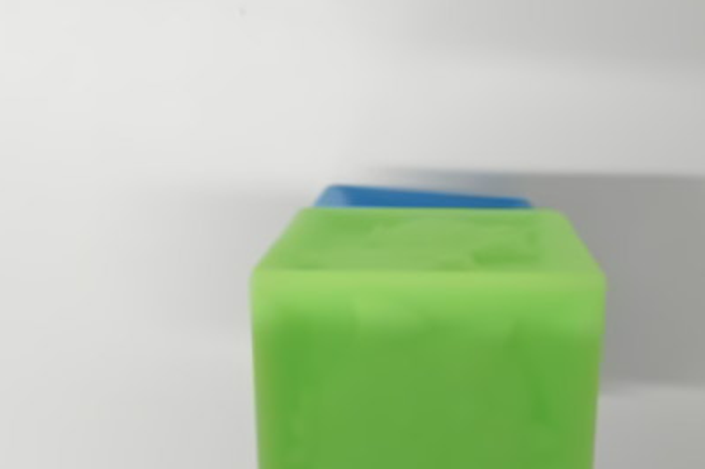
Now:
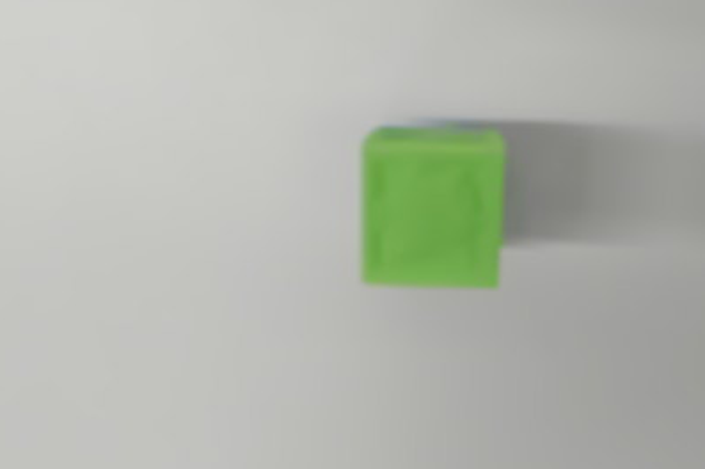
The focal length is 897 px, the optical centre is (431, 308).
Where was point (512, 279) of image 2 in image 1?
hidden
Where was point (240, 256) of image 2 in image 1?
[87, 411]
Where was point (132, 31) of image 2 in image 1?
out of view
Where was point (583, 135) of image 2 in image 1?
out of view
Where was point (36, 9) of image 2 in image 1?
out of view
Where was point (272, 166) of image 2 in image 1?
[136, 252]
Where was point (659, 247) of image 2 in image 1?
out of view
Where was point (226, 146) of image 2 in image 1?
[49, 217]
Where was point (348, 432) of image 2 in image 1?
out of view
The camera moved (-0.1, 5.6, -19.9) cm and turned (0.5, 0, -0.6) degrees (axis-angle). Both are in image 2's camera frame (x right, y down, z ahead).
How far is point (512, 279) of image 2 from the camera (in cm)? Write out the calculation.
Match in image 1: hidden, so can't triangulate
Depth by eye ≈ 45.4 cm
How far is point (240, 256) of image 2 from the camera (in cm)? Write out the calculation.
Match in image 1: (87, 411)
Lens distortion: small
Without the rotation = (87, 411) rotated by (-0.5, 0, 0.6) degrees = (86, 415)
Shift in y = 415 - 256 = 159 px
Pixels from centre = 415 - 308 = 107 px
Depth = (focal length × move down - pixels from centre × move ahead) / shift = (897 × 5.6 - 107 × (-19.9)) / 159 = (5023.2 - (-2129.3)) / 159 = 7152.5 / 159 = 45.0 cm
